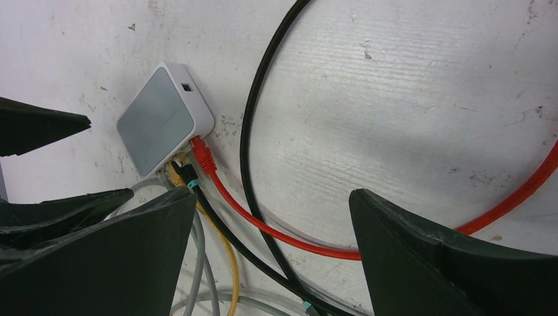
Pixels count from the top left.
At what distance from the camera does the surface at (466,115) appear (metres)? Number only.

0.159

At what distance from the camera does the surface at (215,227) appear (metres)? Number only.

0.275

At what distance from the camera does the surface at (287,133) appear (metres)? Number only.

0.221

At what distance from the camera does the surface at (281,259) appear (metres)? Number only.

0.247

At what distance from the camera does the surface at (414,243) appear (metres)? Number only.

0.082

At what distance from the camera does the surface at (421,158) appear (metres)? Number only.

0.176

Taking 0.1 m as the threshold, is the surface at (254,102) beyond it from the camera? Write 1 for yes and 0 for no.

1

